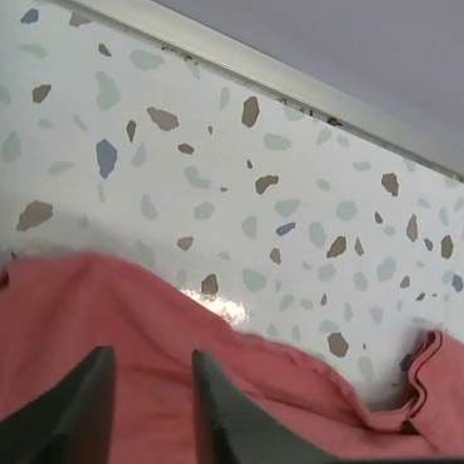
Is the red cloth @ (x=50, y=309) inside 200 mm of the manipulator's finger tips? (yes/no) Yes
